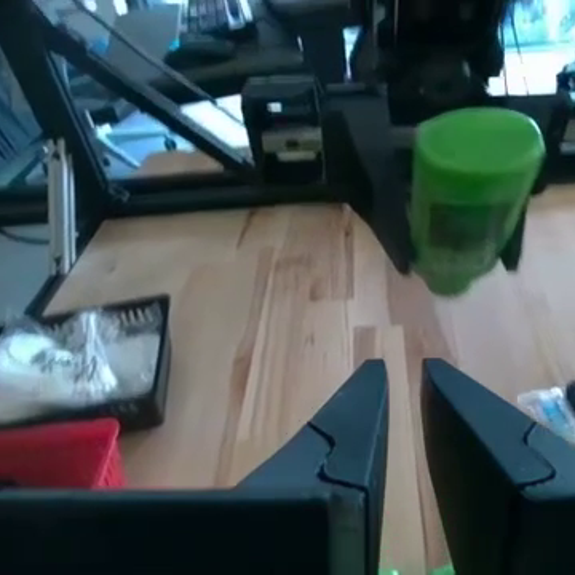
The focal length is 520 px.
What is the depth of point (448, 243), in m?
0.182
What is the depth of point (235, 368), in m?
0.435
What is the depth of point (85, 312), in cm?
39.7
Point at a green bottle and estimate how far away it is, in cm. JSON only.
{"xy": [481, 152], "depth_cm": 15.3}
